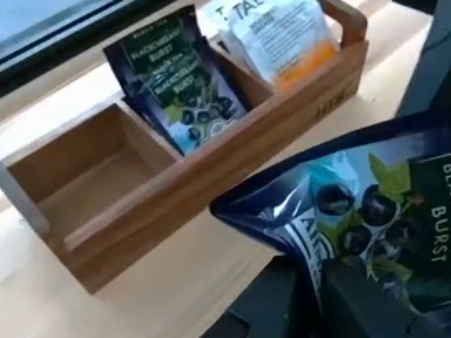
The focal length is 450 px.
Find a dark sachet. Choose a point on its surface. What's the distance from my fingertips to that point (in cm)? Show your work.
Where the fingertips would meet: at (315, 282), depth ≈ 11.0 cm
Dark sachet: at (183, 96), depth ≈ 27.7 cm
Ahead = object depth - fingertip depth = 27.7 - 11.0 = 16.7 cm
Right of the fingertips ≈ -6.6 cm
Down from the fingertips ≈ -8.6 cm
Distance = √(ahead² + right² + down²) = √(16.7² + (-6.6)² + (-8.6)²) = 19.9 cm
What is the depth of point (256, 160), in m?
0.303
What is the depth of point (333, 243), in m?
0.107
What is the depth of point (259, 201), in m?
0.101
